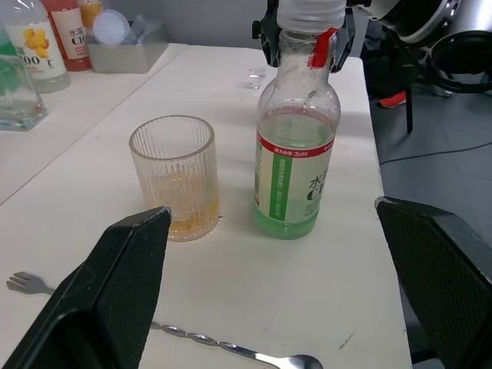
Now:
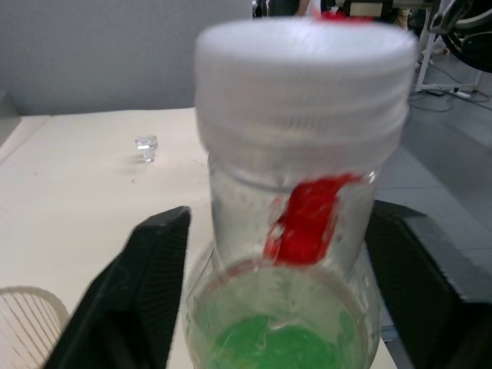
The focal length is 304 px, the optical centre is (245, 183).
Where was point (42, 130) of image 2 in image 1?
[182, 54]
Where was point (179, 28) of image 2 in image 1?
out of view
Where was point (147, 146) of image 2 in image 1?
[257, 76]
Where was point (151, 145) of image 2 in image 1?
[260, 75]
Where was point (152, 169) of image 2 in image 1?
[256, 93]
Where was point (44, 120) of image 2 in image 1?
[184, 47]
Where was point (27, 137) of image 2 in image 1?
[172, 57]
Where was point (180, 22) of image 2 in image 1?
out of view
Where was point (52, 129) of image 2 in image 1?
[189, 54]
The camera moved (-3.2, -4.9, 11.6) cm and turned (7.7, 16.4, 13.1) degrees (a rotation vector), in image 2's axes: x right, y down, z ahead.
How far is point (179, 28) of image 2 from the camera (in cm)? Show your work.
Same point in image 1: out of view, so can't triangulate
Depth by eye ≈ 54.2 cm
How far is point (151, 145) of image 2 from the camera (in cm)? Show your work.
Same point in image 1: (260, 75)
Lens distortion: small
With the camera's turn undone = (260, 75) rotated by (-7.7, -16.4, -13.1) degrees = (153, 125)
Shift in y = 125 − 145 = -20 px
Pixels from centre = 125 − 183 = -58 px
Depth = (focal length × move down − pixels from centre × move ahead) / shift = (304 × (-4.9) − (-58) × 11.6) / (-20) = (-1489.6 − (-672.8)) / (-20) = -816.8 / (-20) = 40.8 cm
